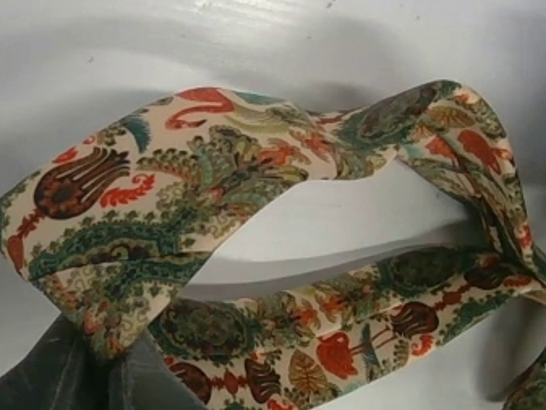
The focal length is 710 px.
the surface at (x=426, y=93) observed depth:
20.0 centimetres
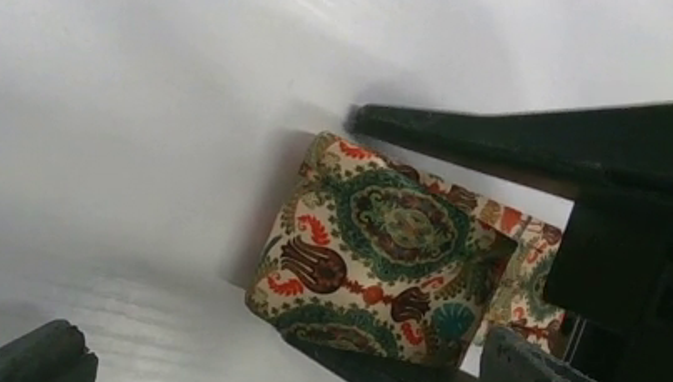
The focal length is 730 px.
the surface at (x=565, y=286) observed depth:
20.2 centimetres
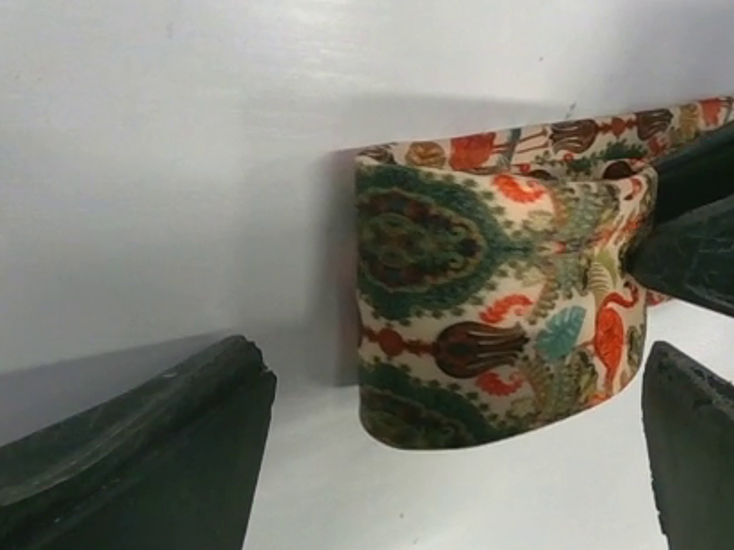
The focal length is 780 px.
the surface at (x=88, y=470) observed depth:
8.9 centimetres
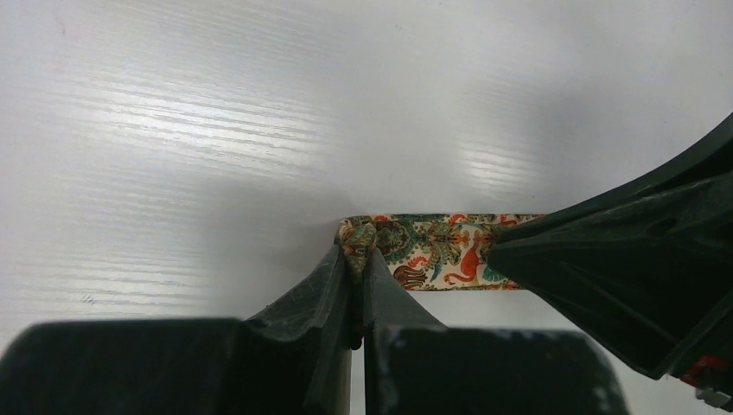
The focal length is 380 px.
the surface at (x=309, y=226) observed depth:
18.1 centimetres
